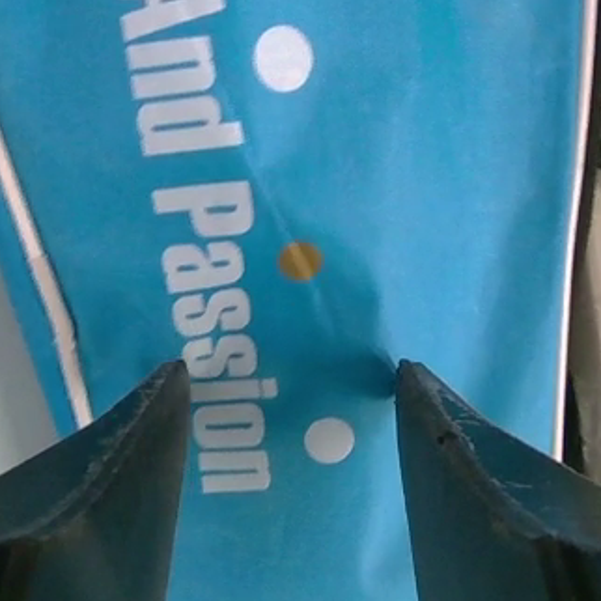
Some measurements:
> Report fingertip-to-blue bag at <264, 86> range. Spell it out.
fifty-six millimetres
